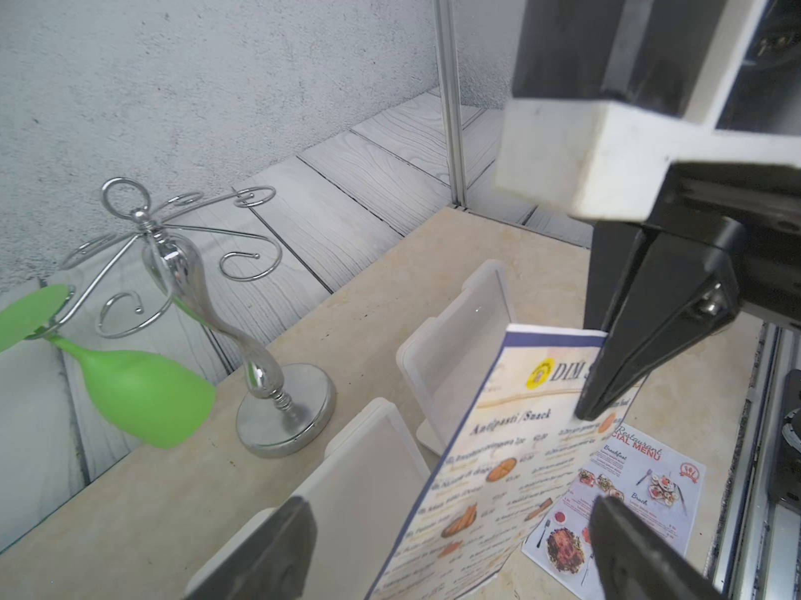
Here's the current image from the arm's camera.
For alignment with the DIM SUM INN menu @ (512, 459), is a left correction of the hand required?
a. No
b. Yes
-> a
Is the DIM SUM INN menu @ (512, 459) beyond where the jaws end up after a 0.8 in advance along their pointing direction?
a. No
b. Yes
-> b
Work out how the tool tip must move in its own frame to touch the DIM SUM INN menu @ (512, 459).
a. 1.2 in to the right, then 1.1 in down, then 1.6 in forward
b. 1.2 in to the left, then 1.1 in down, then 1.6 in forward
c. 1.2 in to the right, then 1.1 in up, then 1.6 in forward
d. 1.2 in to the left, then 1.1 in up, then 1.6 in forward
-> a
